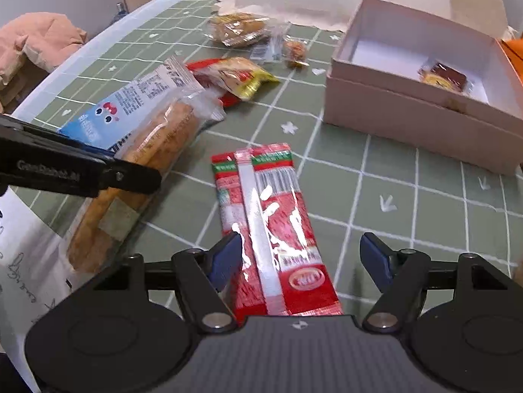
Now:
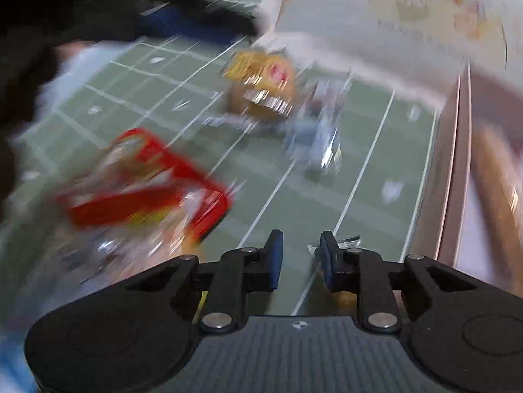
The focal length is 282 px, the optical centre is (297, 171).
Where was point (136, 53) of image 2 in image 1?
[136, 34]
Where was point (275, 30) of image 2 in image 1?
[235, 7]
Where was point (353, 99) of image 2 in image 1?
[291, 34]
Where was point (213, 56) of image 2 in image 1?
[194, 27]
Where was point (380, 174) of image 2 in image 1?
[309, 63]
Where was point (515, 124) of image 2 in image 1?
[410, 28]
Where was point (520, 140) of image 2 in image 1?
[419, 39]
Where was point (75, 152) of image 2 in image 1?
[103, 90]
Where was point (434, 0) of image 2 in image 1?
out of view
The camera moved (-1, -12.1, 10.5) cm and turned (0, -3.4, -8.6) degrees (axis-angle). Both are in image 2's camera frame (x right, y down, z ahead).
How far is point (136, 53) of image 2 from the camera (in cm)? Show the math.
Same point in image 1: (136, 34)
Lens distortion: too large to triangulate
Depth ≈ 30.0 cm
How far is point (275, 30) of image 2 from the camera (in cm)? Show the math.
Same point in image 1: (235, 7)
Lens distortion: too large to triangulate
Depth ≈ 32.1 cm
